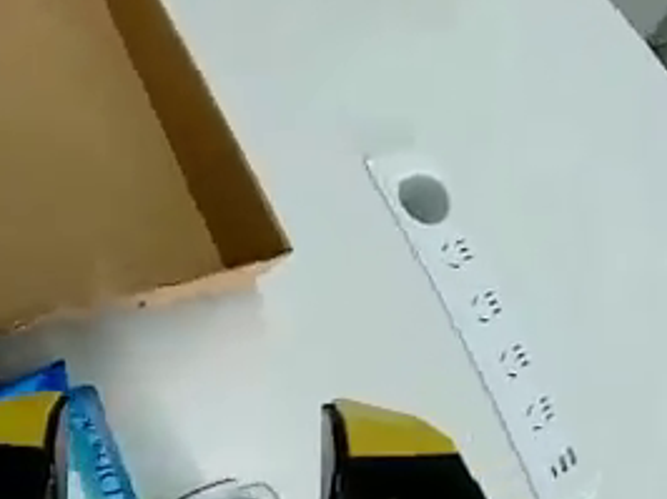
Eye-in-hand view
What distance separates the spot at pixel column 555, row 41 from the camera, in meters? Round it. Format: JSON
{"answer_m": 0.56}
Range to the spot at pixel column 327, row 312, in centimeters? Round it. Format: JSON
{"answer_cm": 31}
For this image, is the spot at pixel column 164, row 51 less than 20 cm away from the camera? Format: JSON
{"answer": false}
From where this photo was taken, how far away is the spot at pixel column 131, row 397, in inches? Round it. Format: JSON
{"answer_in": 10}
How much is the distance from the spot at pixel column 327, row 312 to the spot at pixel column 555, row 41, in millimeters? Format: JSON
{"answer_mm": 461}
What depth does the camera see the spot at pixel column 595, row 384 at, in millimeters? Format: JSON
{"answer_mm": 362}
